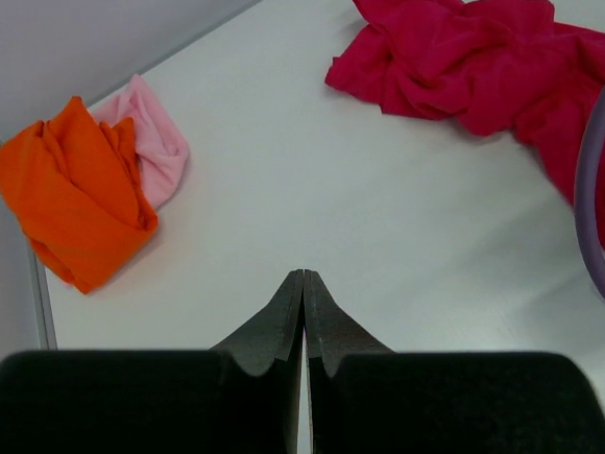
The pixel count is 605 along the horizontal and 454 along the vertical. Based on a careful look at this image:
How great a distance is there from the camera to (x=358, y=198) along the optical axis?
0.436 m

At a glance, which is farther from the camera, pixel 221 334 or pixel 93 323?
pixel 93 323

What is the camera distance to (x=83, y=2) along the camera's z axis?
0.526 metres

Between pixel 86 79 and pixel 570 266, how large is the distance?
2.190 ft

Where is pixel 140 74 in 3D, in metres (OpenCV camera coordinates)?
(-0.249, -0.233, 0.629)

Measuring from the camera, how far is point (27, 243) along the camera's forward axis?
576 mm

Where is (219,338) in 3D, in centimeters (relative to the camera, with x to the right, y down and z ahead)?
(-8.6, 11.5, 42.3)

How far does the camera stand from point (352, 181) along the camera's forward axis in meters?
0.446

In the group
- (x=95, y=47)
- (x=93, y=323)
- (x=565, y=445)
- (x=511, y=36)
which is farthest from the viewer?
(x=95, y=47)

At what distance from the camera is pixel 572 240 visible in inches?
14.20

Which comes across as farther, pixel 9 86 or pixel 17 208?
pixel 9 86

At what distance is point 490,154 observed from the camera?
0.412 metres

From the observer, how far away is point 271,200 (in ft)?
1.527

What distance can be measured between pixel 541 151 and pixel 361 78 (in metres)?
0.205

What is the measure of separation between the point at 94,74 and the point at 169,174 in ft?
0.863

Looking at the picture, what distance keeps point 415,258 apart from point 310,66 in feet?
0.934

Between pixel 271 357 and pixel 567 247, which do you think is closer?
pixel 271 357

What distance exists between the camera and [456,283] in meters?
0.376

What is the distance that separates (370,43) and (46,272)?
48.6 cm

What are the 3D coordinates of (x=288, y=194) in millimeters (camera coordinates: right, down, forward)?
(-16, -36, 462)

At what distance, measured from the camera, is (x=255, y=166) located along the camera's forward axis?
489 mm

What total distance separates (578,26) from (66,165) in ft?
1.876

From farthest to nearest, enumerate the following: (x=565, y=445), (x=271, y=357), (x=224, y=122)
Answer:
(x=224, y=122)
(x=271, y=357)
(x=565, y=445)
